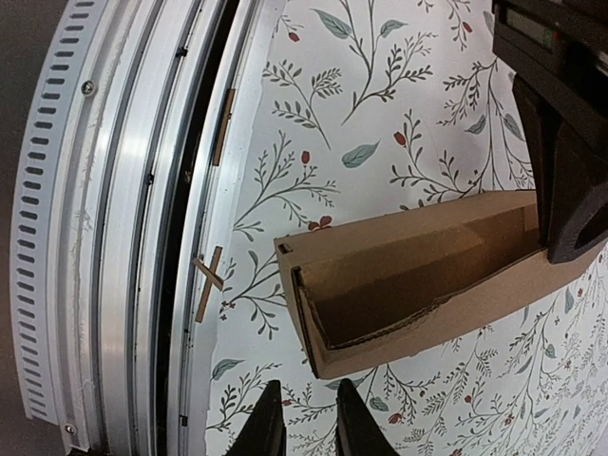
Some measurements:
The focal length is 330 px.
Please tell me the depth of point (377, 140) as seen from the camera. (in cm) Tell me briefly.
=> From the lens, point (377, 140) is about 21.7 centimetres away.
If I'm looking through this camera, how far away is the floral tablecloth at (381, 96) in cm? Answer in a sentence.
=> The z-distance from the camera to the floral tablecloth at (381, 96) is 21.5 centimetres.
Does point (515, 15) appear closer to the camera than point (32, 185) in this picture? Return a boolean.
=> True
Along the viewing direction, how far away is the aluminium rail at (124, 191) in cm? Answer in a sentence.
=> The aluminium rail at (124, 191) lies at roughly 19.2 centimetres from the camera.
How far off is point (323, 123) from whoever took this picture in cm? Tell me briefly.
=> The z-distance from the camera to point (323, 123) is 21.0 centimetres.
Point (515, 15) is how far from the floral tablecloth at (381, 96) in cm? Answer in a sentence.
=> Measured point to point, the floral tablecloth at (381, 96) and point (515, 15) are 14.6 centimetres apart.
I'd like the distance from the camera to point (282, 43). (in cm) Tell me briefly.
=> From the lens, point (282, 43) is about 20.0 centimetres away.
